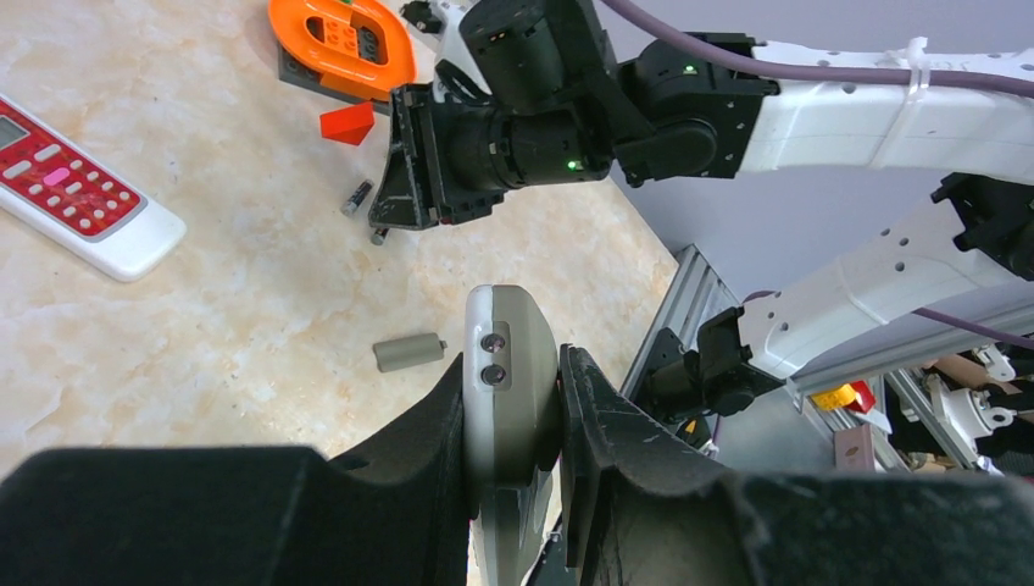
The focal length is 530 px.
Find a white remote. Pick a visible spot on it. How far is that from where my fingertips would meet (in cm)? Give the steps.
Where the fingertips would meet: pixel (525, 361), depth ≈ 14.9 cm
White remote: pixel (66, 195), depth ≈ 30.6 cm
Forward = object depth - fingertip depth = 30.6 - 14.9 = 15.7 cm
Right of the fingertips ≈ -27.0 cm
Down from the fingertips ≈ -7.6 cm
Straight-line distance = sqrt(forward^2 + right^2 + down^2) = sqrt(15.7^2 + (-27.0)^2 + (-7.6)^2) = 32.1 cm
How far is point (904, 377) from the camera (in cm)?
120.2
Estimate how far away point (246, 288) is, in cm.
36.9
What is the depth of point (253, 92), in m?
0.437
